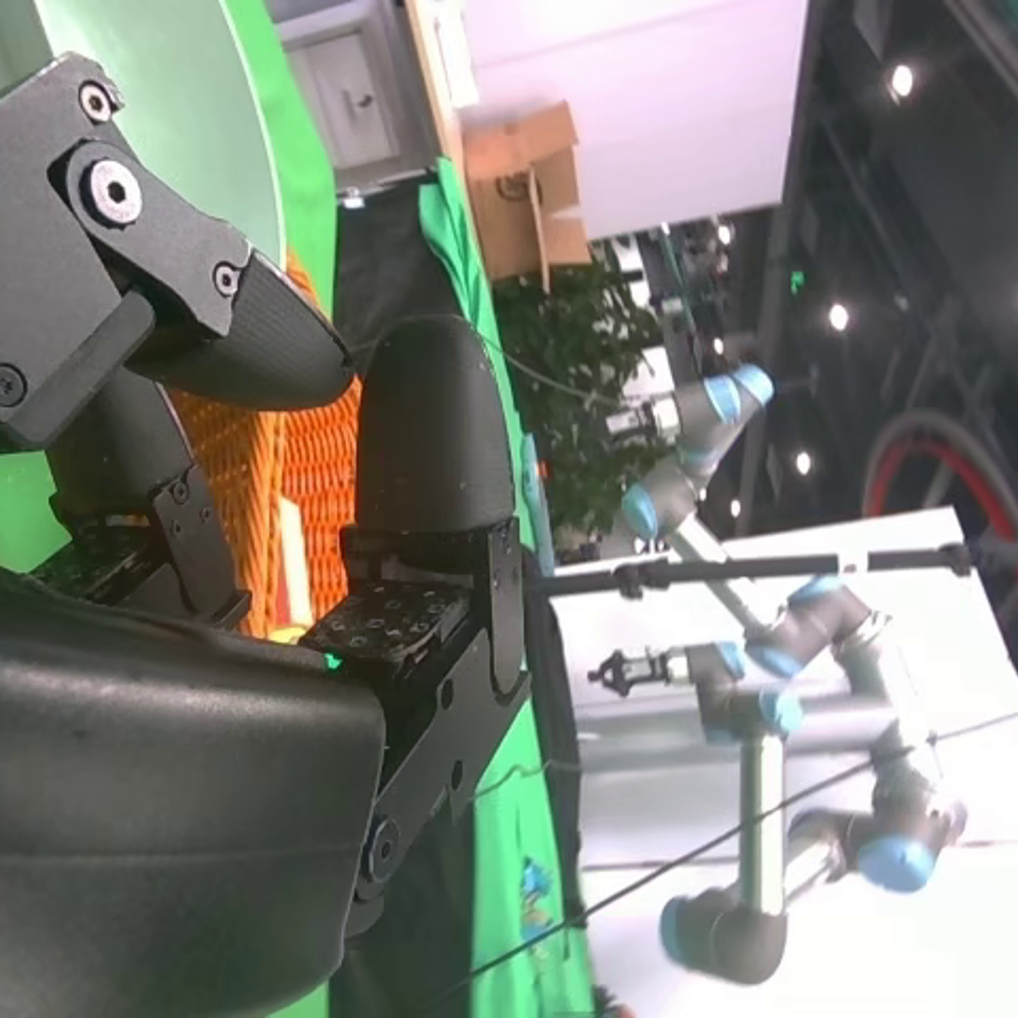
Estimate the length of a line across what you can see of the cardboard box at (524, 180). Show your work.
Actual size ≈ 50.0 cm
Endpoints: (516, 122), (540, 281)
Size in the image = √((540 − 516)² + (281 − 122)²) = 161 px
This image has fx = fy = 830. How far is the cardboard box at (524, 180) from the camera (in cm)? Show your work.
Depth = focal length × actual size ÷ size in the image = 830 × 50.0 ÷ 161 = 257.8 cm
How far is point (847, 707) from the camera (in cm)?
166.8
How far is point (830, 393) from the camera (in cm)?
595.2
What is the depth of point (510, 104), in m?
2.666
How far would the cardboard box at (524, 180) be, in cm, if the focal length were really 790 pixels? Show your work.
Depth = focal length × actual size ÷ size in the image = 790 × 50.0 ÷ 161 = 245.3 cm
